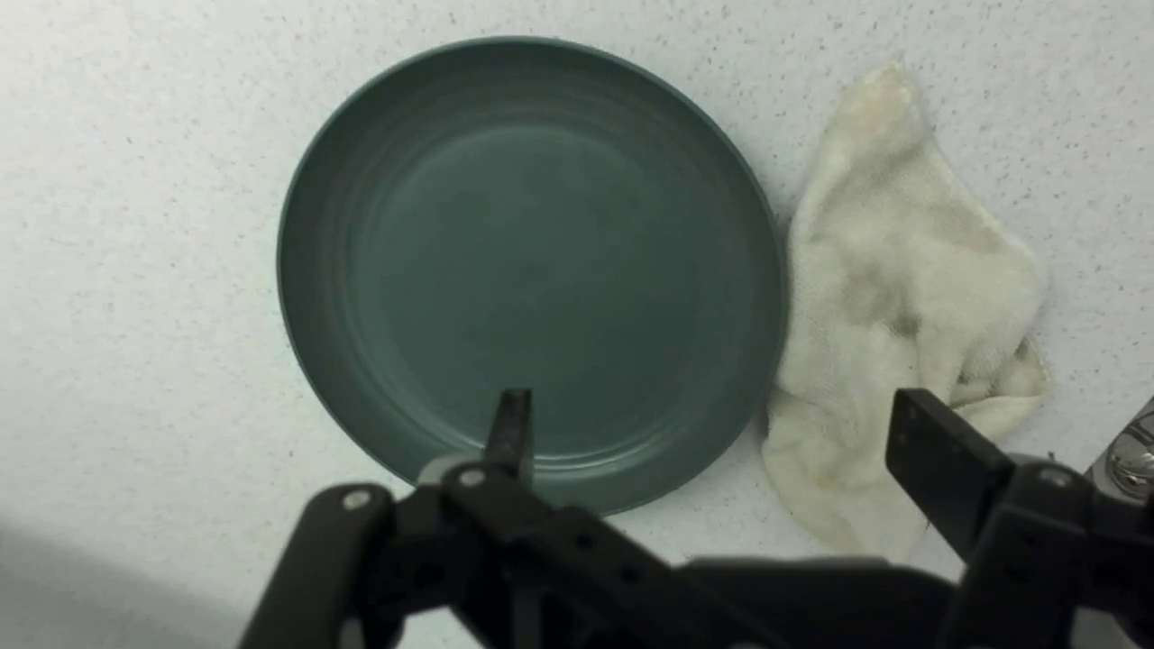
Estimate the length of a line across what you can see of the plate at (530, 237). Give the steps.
Actual span ≈ 25.6 cm
Opposite edges: (281, 228), (785, 311)
Span in pixels = sqrt((785 - 281)^2 + (311 - 228)^2) = 511 px
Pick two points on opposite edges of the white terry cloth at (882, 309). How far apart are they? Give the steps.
Actual span ≈ 10.7 cm
Opposite edges: (792, 298), (1028, 327)
Span in pixels = sqrt((1028 - 792)^2 + (327 - 298)^2) = 238 px
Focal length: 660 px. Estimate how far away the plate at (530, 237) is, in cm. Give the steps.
Distance = focal length * actual span / span in pixels = 660 * 25.6 / 511 = 33.1 cm
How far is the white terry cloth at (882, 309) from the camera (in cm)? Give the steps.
Distance = focal length * actual span / span in pixels = 660 * 10.7 / 238 = 29.7 cm
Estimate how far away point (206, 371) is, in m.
0.401
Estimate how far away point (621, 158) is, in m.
0.320
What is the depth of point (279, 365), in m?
0.394
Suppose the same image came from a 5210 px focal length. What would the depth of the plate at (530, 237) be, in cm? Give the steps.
Distance = focal length * actual span / span in pixels = 5210 * 25.6 / 511 = 261.0 cm
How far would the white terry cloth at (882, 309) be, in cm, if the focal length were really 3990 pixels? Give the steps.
Distance = focal length * actual span / span in pixels = 3990 * 10.7 / 238 = 179.4 cm
